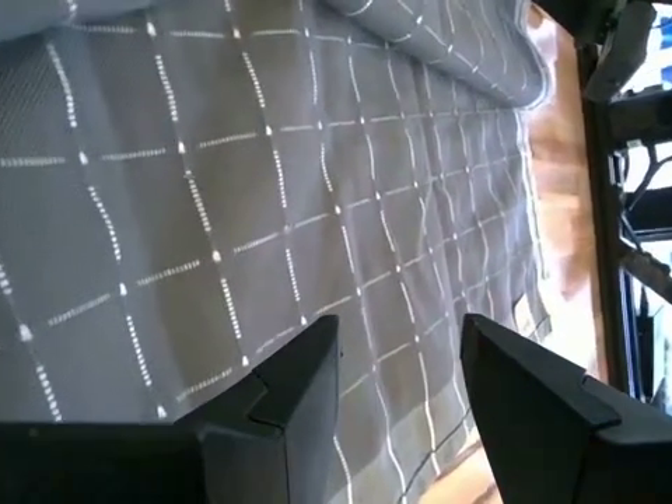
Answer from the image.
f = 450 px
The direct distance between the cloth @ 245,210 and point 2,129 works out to 3 inches.
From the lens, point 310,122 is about 7 inches away.
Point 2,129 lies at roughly 4 inches from the camera.
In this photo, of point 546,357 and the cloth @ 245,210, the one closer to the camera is point 546,357.
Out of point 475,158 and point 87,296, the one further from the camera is point 475,158.
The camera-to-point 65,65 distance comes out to 5 inches.
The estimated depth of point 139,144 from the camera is 5 inches.
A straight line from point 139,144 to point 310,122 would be 3 inches long.
